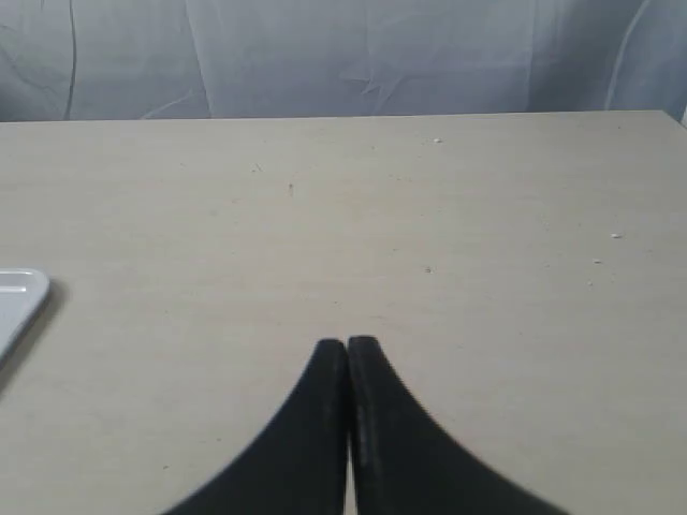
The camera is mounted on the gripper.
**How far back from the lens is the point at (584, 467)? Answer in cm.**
Approx. 27.2 cm.

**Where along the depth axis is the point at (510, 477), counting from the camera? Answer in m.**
Approx. 0.270 m.

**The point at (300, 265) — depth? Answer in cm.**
Approx. 41.6 cm.

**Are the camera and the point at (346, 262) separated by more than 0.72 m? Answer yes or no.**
No.

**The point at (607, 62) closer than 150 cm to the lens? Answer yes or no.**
Yes.

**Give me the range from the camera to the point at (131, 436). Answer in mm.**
Approx. 297 mm.

